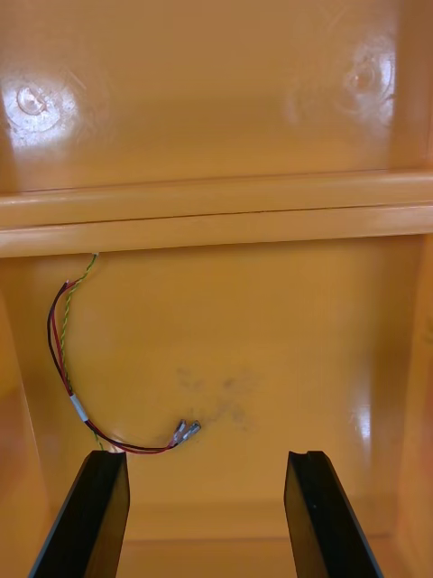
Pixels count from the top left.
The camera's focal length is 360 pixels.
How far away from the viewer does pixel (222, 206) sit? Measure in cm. About 17.8 centimeters.
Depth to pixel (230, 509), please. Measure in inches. About 12.0 inches.
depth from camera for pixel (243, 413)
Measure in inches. About 11.0 inches.
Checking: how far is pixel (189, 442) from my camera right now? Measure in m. About 0.287 meters.
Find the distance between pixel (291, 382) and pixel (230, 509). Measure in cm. About 13.1 centimeters.
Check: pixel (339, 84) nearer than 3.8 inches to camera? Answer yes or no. No.
